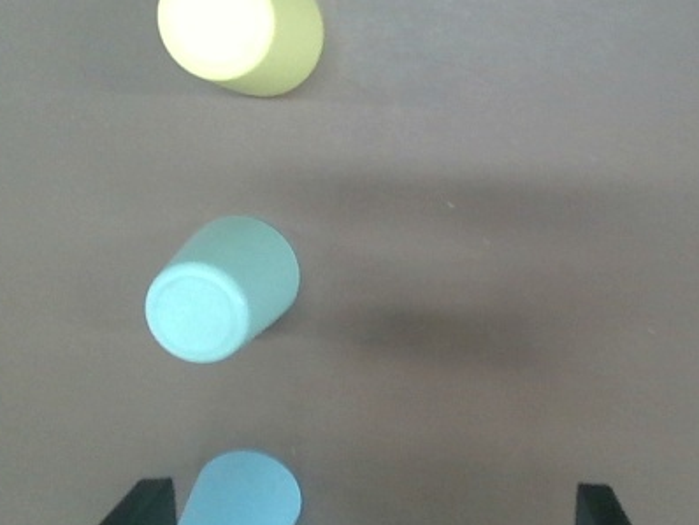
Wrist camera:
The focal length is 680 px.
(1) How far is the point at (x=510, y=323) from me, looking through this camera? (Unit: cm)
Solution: 43.1 centimetres.
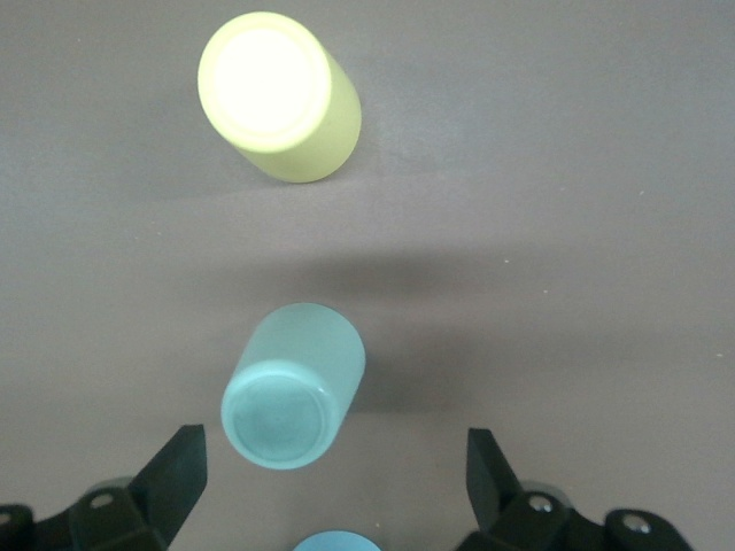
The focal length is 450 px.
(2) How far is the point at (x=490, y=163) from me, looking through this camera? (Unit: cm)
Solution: 26.7 centimetres.
